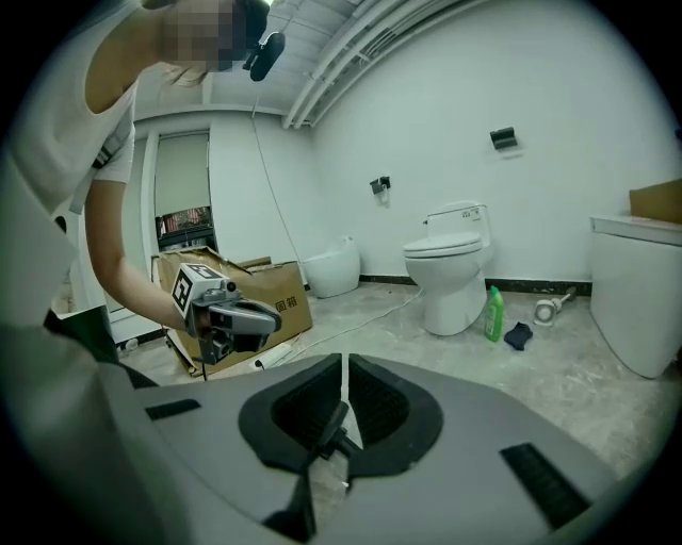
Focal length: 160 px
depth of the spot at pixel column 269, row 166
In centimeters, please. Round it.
185 cm

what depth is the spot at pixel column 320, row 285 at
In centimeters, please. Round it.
167 cm

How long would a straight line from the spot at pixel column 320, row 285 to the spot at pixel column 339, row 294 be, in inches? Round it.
9 in

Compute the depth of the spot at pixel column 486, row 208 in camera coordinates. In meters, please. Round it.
0.72 m

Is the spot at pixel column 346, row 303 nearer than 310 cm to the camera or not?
yes

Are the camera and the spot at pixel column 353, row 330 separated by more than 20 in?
yes

